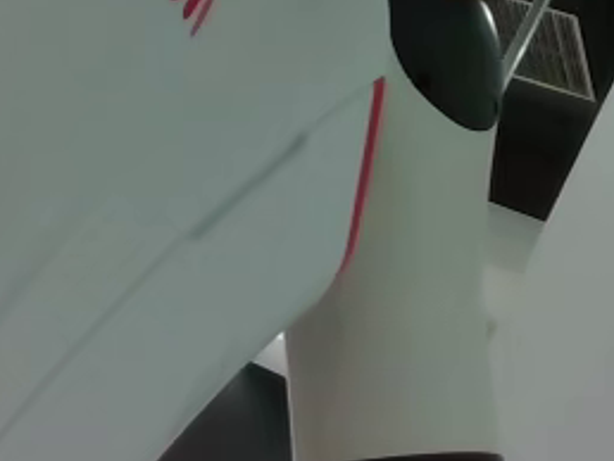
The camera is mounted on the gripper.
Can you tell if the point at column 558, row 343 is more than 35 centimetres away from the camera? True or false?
true
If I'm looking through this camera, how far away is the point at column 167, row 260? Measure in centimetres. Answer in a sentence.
The range from the camera to the point at column 167, row 260 is 31.8 centimetres.
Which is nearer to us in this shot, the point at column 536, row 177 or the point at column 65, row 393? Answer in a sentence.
The nearer to the camera, of the point at column 536, row 177 and the point at column 65, row 393, is the point at column 65, row 393.
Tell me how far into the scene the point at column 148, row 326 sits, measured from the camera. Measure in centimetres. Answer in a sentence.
In camera coordinates, the point at column 148, row 326 has a depth of 32.3 centimetres.
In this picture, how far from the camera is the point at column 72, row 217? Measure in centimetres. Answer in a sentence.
From the lens, the point at column 72, row 217 is about 27.6 centimetres away.
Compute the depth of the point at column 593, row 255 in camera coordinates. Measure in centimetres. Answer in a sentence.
The photo places the point at column 593, row 255 at a depth of 85.0 centimetres.
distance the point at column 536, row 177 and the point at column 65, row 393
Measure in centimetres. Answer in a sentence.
In the real scene, the point at column 536, row 177 and the point at column 65, row 393 are separated by 417.1 centimetres, point to point.
